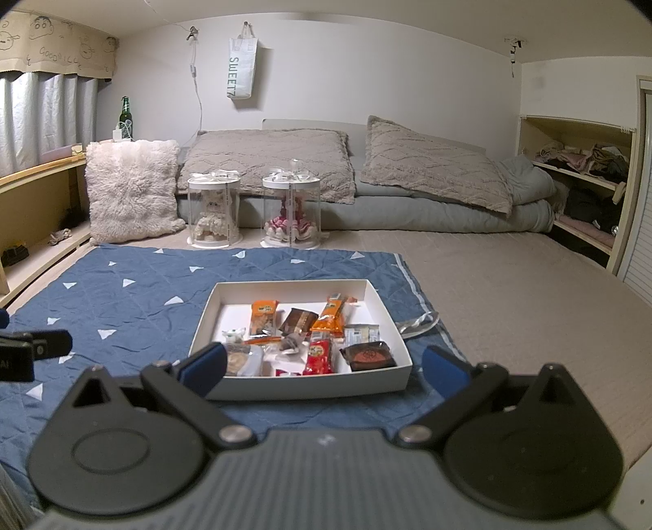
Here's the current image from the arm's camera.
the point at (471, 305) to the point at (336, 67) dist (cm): 123
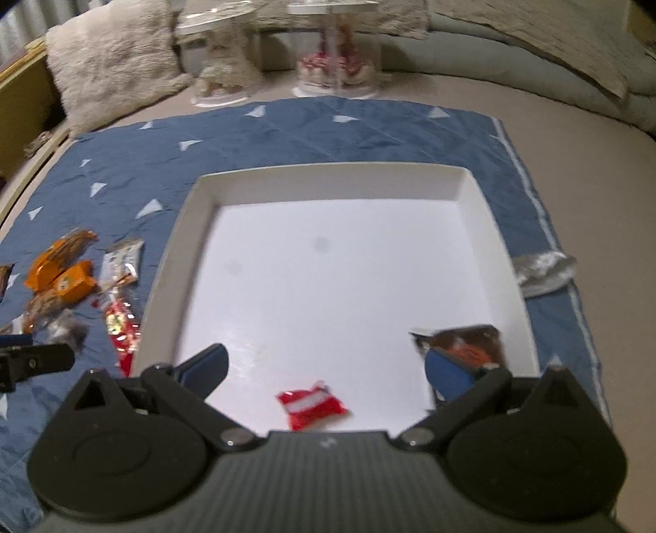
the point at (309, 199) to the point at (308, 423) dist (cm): 25
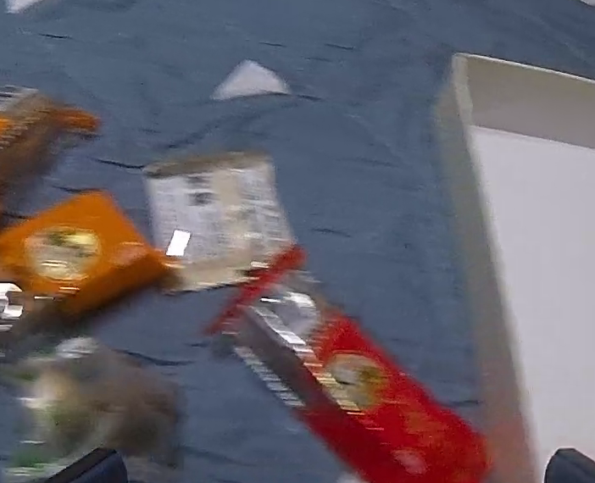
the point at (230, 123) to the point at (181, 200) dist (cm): 6
